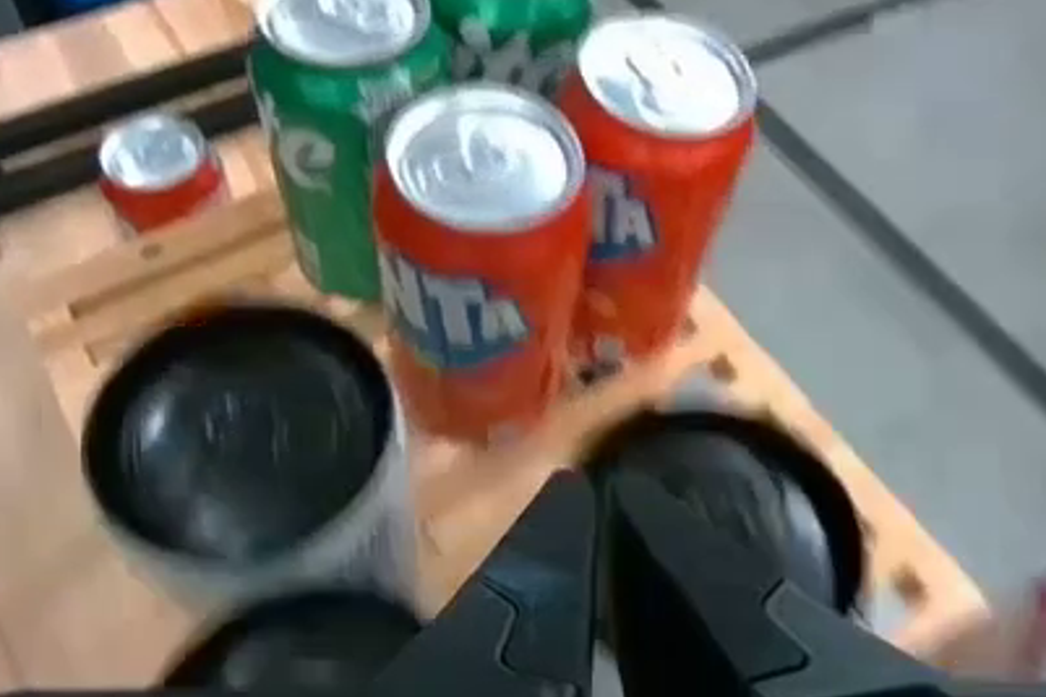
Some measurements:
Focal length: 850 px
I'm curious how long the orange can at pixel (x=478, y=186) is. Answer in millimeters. 120 millimeters
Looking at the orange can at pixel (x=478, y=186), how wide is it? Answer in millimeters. 59 millimeters
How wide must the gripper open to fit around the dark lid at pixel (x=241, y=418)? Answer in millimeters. 51 millimeters
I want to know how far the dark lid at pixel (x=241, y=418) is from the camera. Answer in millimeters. 152 millimeters
